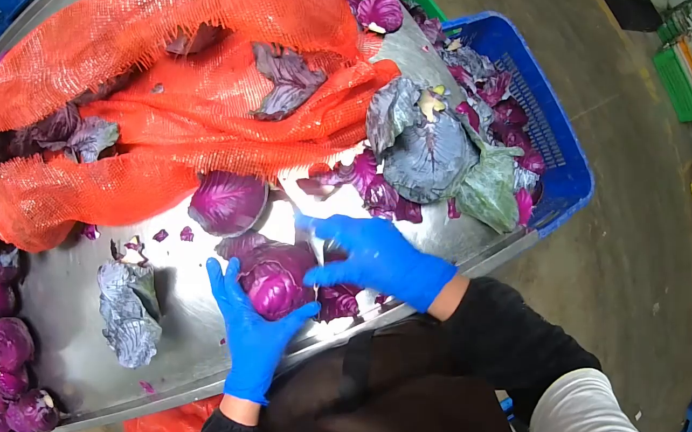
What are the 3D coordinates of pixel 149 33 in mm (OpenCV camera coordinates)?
(-271, -277, 366)

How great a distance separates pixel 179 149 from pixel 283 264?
9.54 inches

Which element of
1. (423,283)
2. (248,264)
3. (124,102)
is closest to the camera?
(423,283)

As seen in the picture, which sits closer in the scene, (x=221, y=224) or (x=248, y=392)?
(x=248, y=392)

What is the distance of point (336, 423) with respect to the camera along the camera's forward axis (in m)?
0.255

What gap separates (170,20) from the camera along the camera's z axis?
1.169 feet

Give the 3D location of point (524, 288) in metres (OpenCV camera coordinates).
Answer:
(0.974, 0.357, 1.562)

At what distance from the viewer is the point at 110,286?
1.433 ft

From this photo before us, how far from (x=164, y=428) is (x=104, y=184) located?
1244mm

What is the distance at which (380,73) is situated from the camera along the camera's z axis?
16.61 inches

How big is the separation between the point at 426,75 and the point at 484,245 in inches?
12.13

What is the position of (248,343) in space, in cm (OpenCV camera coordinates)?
(-11.4, 15.2, 35.9)

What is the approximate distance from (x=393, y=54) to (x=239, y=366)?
1.792 feet

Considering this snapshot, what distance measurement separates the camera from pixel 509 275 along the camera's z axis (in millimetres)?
1476

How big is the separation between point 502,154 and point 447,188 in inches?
3.95

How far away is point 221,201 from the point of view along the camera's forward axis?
1.632ft

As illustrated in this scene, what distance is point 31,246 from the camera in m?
0.391

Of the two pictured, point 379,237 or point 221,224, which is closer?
point 379,237

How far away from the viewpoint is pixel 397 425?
23.2 cm

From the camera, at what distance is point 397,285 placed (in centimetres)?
33.8

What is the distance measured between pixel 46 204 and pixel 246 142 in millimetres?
360

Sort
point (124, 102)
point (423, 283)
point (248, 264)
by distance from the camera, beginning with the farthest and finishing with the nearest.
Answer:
point (124, 102) > point (248, 264) > point (423, 283)
